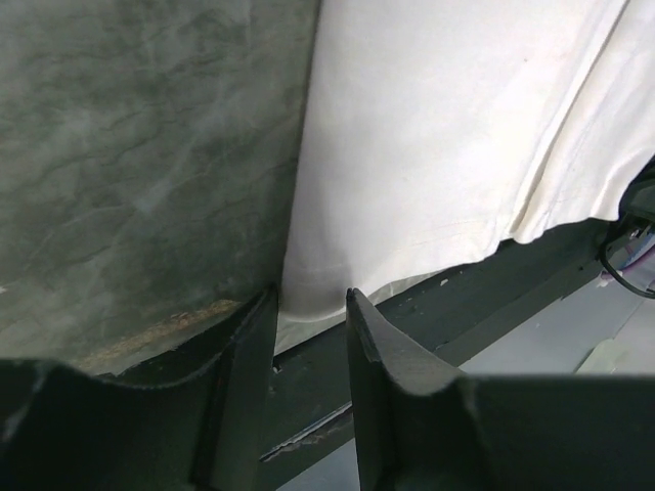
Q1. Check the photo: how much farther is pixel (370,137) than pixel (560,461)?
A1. roughly 98 millimeters

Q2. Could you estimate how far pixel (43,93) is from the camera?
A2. roughly 79 millimeters

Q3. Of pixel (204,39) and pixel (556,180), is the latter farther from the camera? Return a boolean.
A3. true

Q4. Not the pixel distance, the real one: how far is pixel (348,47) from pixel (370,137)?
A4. roughly 29 millimeters

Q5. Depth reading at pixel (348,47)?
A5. roughly 107 millimeters

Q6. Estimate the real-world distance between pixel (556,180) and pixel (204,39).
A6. roughly 189 millimeters

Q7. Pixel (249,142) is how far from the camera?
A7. roughly 111 millimeters

